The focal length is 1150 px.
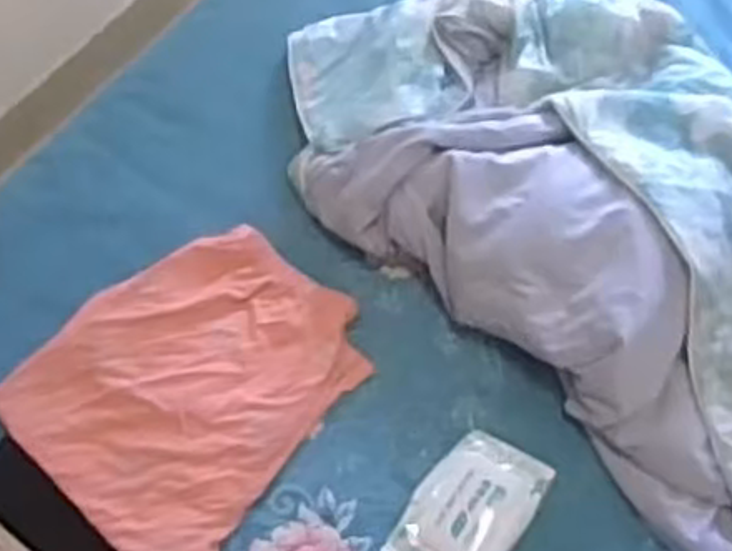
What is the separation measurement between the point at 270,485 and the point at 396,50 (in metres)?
0.479

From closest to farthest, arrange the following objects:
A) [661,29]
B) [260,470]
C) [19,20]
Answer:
[260,470] < [661,29] < [19,20]

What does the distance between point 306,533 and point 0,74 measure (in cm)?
101.7

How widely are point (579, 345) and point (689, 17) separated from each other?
19.51 inches

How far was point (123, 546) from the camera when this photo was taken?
3.270 ft

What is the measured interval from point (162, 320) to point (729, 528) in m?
0.550

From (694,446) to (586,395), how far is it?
0.347 feet

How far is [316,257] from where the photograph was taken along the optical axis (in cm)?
118.6

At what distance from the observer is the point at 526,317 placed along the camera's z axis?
106.7 cm

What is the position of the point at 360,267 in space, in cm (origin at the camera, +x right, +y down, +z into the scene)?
(-0.6, -0.8, 117.7)

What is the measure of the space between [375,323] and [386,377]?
0.058 meters

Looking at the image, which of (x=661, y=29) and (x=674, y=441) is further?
(x=661, y=29)

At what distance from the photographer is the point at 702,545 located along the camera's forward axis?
40.24 inches

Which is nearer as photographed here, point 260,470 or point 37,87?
point 260,470

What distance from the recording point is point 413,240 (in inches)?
44.18

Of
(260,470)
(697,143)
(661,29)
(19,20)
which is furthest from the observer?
(19,20)

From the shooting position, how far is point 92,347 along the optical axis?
3.522 ft

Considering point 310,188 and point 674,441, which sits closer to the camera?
point 674,441

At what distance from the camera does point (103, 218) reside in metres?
1.138

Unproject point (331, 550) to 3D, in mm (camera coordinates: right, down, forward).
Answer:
(-31, 248, 1035)

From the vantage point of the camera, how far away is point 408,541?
1.014 metres

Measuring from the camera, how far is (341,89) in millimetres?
1214

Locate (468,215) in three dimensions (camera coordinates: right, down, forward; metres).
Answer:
(0.096, -0.056, 1.085)
